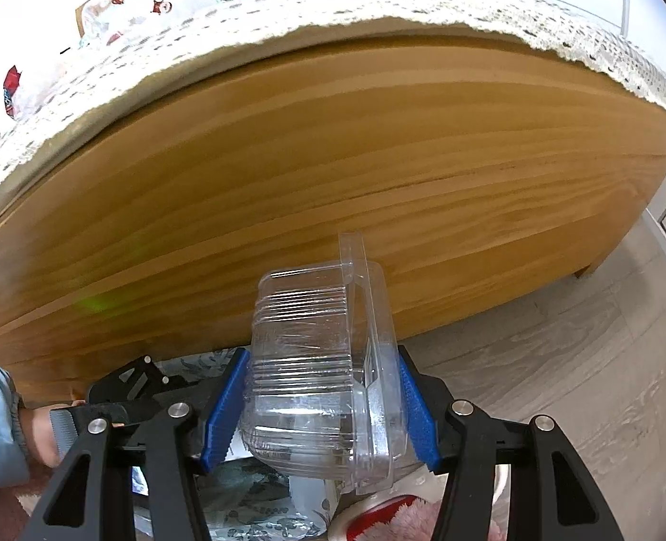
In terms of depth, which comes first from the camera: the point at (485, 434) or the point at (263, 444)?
point at (485, 434)
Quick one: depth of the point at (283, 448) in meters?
0.086
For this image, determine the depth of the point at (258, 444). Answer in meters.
0.088
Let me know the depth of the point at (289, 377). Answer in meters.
0.101
